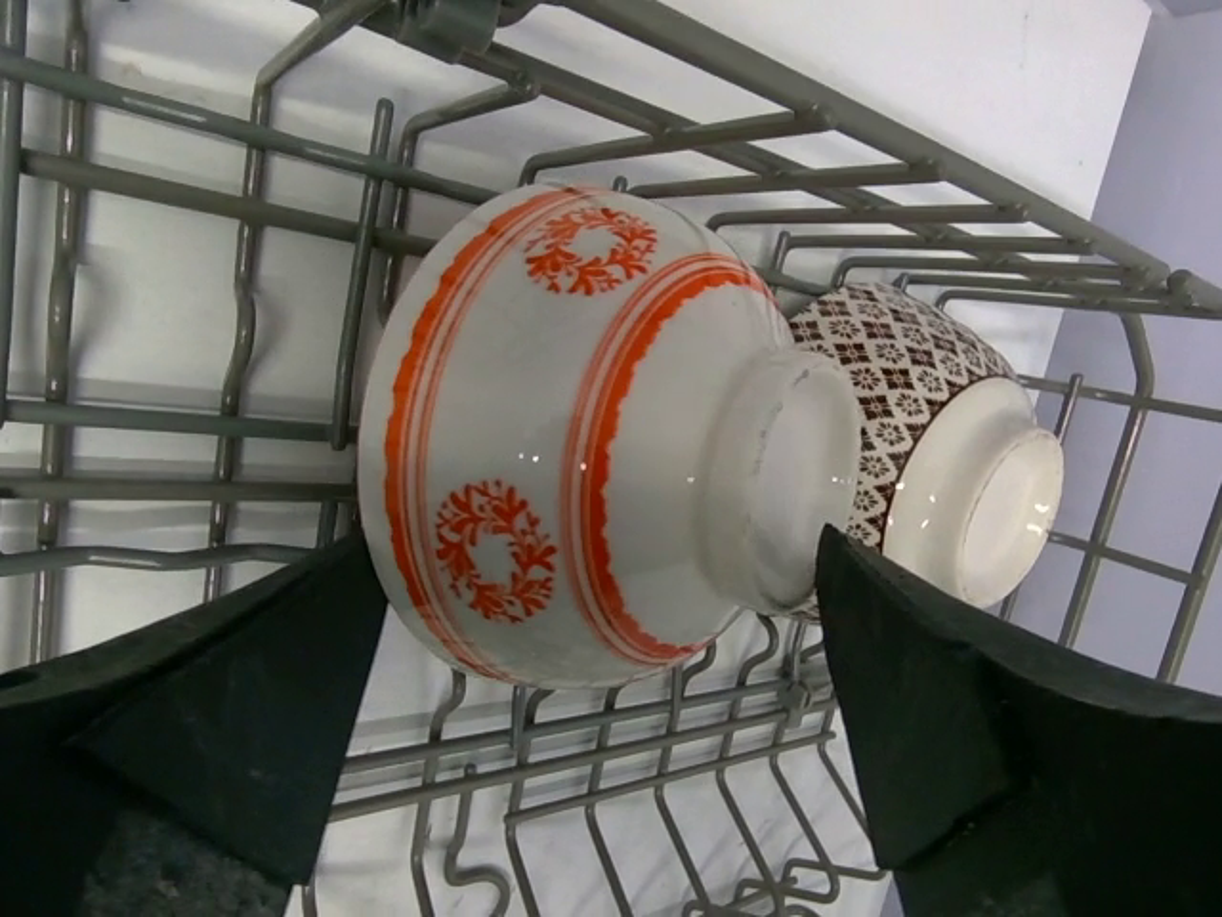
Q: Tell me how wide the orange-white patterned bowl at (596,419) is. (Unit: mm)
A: Around 89 millimeters
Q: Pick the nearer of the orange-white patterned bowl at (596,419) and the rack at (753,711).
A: The orange-white patterned bowl
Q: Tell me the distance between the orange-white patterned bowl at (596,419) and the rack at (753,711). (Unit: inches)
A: Around 7.9 inches
